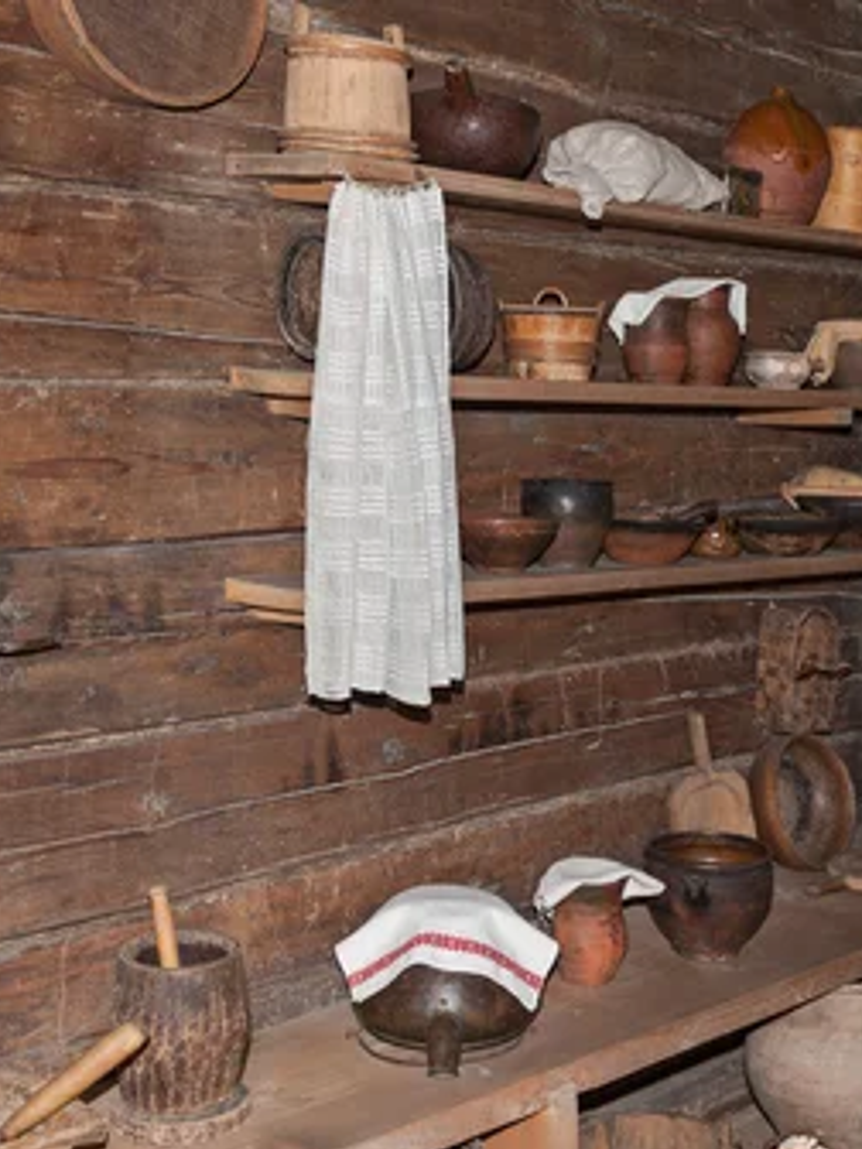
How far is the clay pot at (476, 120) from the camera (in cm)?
369.7
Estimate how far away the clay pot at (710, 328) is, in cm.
428.1
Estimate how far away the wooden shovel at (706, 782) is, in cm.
466.4
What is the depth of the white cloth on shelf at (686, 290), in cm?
425.0
